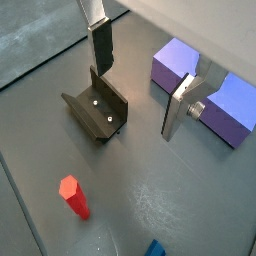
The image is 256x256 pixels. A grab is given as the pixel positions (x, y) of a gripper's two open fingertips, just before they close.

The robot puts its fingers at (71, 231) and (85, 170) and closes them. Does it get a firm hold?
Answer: Yes

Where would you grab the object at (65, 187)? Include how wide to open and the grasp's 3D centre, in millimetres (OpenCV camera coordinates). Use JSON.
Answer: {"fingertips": [[61, 213], [87, 183]], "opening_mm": 43, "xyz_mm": [-67, 70, 208]}

